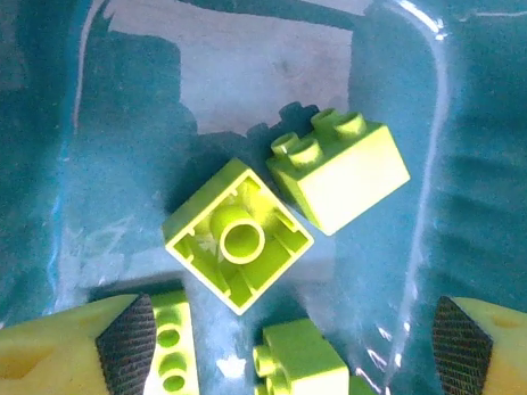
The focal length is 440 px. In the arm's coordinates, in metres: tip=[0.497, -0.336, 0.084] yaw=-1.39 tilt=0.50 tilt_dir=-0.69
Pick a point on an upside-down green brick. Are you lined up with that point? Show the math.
Upside-down green brick: at (237, 235)
Spot straight below the gripper: (240, 252)
Gap right in the picture ~ 0.002 m
Gap up in the picture ~ 0.003 m
Picture right, in the arm's axes = (cos(yaw), sin(yaw)) = (cos(-1.39), sin(-1.39)) = (0.180, -0.984)
Picture up, in the arm's axes = (-sin(yaw), cos(yaw)) = (0.984, 0.180)
Move = gap right * picture right + gap up * picture up = 0.002 * (0.180, -0.984) + 0.003 * (0.984, 0.180) = (0.003, -0.001) m
Target = tip + move = (0.497, -0.336) + (0.003, -0.001) = (0.500, -0.337) m
Length of the move = sqrt(0.003**2 + (-0.001)**2) = 0.003 m
Lined up (within 0.02 m)? 0.003 < 0.02, so yes
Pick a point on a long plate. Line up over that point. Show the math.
Long plate: at (169, 373)
Spot straight below the gripper: (240, 252)
Gap right in the picture ~ -0.022 m
Gap up in the picture ~ -0.040 m
Picture right, in the arm's axes = (cos(yaw), sin(yaw)) = (cos(-1.39), sin(-1.39)) = (0.180, -0.984)
Picture up, in the arm's axes = (-sin(yaw), cos(yaw)) = (0.984, 0.180)
Move = gap right * picture right + gap up * picture up = -0.022 * (0.180, -0.984) + (-0.040) * (0.984, 0.180) = (-0.043, 0.014) m
Target = tip + move = (0.497, -0.336) + (-0.043, 0.014) = (0.454, -0.322) m
Length of the move = sqrt((-0.043)**2 + 0.014**2) = 0.045 m
Lined up before moving (within 0.02 m)? 0.045 >= 0.02, so no
